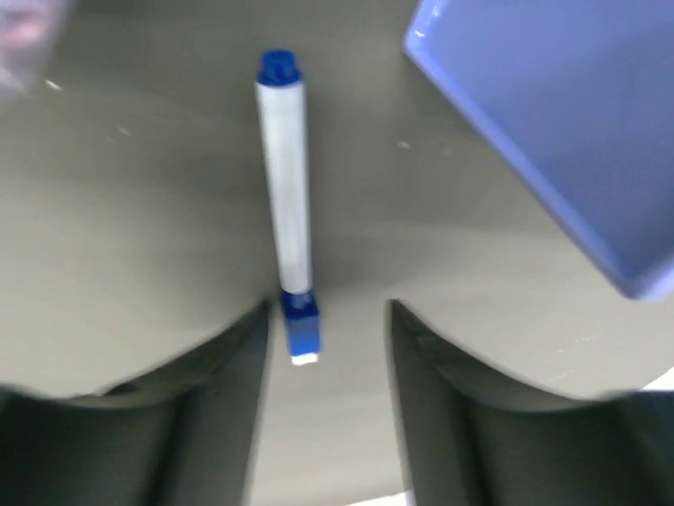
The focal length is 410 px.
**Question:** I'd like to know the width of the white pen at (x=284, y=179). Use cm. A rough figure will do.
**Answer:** about 1 cm

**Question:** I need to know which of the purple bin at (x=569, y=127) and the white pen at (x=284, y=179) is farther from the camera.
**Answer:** the white pen

